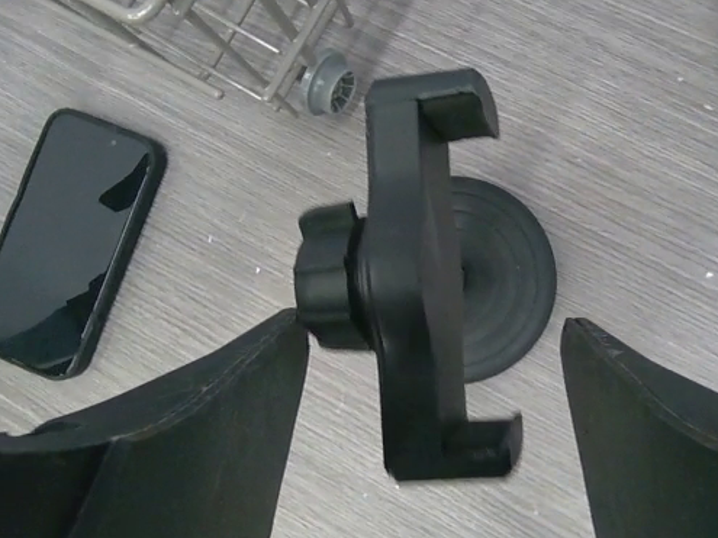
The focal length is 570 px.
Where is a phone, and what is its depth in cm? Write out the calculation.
Position in the image: (95, 173)
Opposite edges: (18, 365), (113, 125)
Span in the image = sqrt((113 - 18)^2 + (365 - 125)^2) = 258 px
Real span ≈ 14.9 cm
Depth = focal length * real span / span in the image = 570 * 14.9 / 258 = 32.9 cm
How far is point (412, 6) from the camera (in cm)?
32.5
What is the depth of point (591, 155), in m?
0.310
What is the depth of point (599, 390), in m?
0.109
